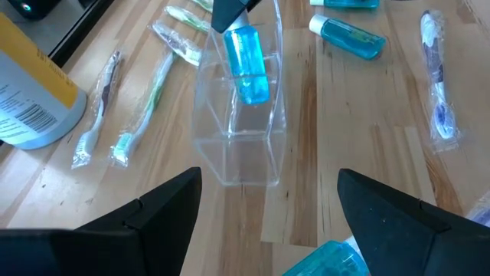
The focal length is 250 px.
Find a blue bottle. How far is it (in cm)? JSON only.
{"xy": [357, 41], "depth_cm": 28.3}
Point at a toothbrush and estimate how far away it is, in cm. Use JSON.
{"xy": [87, 142], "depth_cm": 29.3}
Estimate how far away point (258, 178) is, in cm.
23.2
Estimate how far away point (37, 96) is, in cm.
27.6
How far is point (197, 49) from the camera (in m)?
0.32
